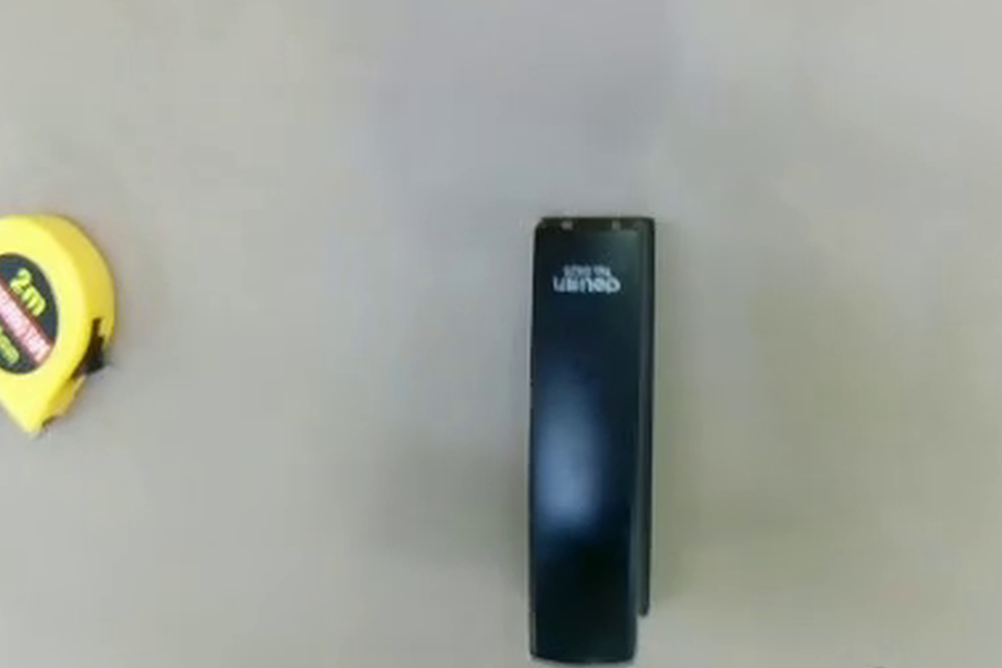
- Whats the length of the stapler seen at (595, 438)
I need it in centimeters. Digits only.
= 11.4
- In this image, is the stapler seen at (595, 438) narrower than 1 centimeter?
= No
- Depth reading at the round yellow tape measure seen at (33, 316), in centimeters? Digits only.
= 26.9
